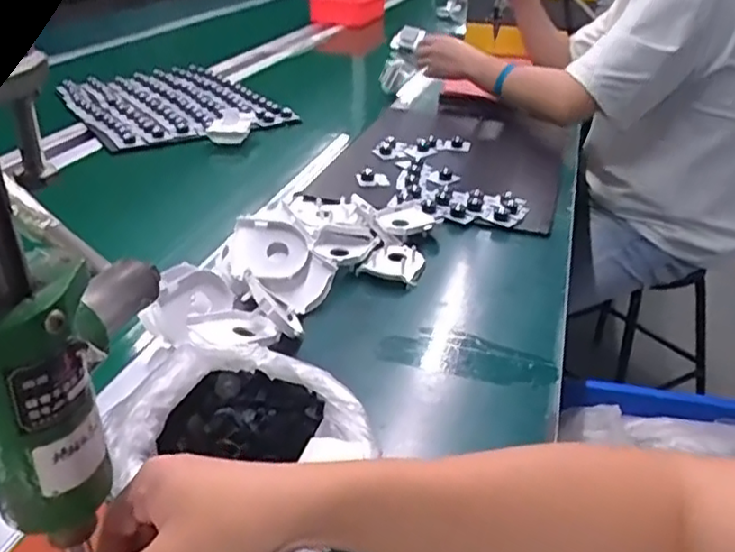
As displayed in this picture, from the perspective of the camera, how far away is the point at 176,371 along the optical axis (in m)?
0.474

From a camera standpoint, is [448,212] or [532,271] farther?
[448,212]

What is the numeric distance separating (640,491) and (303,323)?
0.401 meters

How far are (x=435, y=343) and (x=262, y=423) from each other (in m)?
0.223

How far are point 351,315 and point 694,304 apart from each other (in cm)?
105.9

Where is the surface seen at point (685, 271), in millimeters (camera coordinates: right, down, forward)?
(604, -8, 1227)

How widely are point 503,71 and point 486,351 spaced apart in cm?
63.3

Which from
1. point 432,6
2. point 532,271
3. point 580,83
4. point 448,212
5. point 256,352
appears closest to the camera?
point 256,352

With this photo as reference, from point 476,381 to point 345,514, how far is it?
312 mm

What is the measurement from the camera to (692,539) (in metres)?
0.323

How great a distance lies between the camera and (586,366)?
1.761 m

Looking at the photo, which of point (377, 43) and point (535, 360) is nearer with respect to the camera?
point (535, 360)

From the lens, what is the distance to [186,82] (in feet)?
4.332

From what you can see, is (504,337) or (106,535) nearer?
(106,535)

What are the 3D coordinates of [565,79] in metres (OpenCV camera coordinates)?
(0.328, -0.325, 1.074)

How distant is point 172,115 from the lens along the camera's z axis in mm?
1161

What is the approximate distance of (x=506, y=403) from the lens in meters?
0.580

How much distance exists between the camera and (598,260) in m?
1.187

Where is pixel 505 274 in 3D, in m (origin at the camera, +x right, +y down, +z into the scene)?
(0.160, -0.002, 0.748)

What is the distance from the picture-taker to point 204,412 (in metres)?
0.490

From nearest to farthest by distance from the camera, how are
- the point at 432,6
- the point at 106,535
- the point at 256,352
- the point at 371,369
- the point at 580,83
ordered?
the point at 106,535, the point at 256,352, the point at 371,369, the point at 580,83, the point at 432,6

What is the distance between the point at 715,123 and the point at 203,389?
0.932 m

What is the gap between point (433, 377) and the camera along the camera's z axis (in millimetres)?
606
